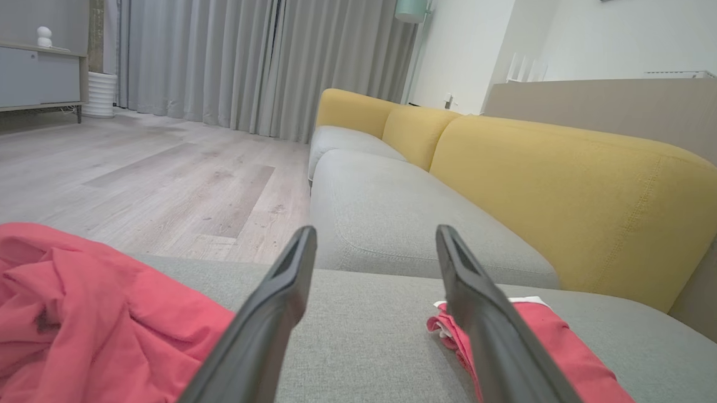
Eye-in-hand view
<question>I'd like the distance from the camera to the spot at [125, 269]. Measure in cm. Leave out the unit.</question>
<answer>25</answer>
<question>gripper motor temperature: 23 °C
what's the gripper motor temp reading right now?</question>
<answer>The gripper motor is at 23 °C.</answer>
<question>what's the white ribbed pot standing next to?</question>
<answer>the grey cabinet</answer>
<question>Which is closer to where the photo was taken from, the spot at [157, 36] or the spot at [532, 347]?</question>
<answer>spot at [532, 347]</answer>
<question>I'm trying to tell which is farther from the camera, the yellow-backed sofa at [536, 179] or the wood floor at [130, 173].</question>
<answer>wood floor</answer>
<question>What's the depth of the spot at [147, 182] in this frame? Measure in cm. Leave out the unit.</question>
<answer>150</answer>
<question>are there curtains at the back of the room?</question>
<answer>Yes, there are long grey curtains at the back.</answer>
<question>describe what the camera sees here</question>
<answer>A living room with a grey and yellow sofa, red fabric on the grey surface in front, a light wood floor and grey curtains, with two dark gripper fingers in the foreground.</answer>
